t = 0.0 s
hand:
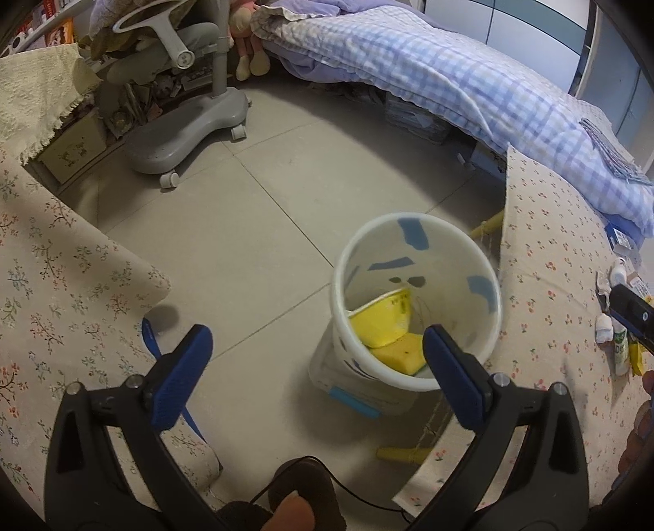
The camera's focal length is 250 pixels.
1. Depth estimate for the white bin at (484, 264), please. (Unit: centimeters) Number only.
23.4
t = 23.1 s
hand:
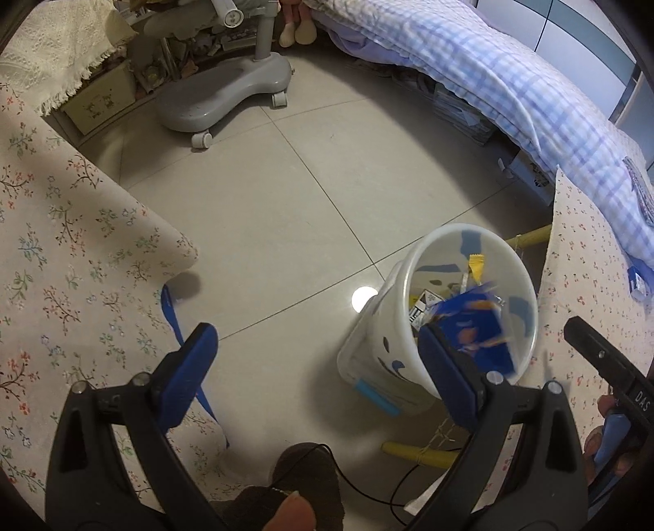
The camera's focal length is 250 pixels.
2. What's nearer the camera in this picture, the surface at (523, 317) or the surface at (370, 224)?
surface at (523, 317)
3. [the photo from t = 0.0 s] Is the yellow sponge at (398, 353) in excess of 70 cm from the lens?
No
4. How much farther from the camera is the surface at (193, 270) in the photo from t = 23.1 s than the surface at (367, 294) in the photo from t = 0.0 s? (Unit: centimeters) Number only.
14.6
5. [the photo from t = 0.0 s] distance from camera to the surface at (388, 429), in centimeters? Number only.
39.7
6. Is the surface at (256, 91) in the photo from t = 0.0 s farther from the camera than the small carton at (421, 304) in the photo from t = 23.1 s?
Yes
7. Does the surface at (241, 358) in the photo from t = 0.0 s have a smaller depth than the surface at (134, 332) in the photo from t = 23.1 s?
No
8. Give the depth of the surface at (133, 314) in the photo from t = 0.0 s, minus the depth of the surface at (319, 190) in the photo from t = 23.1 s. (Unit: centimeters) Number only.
-24.1
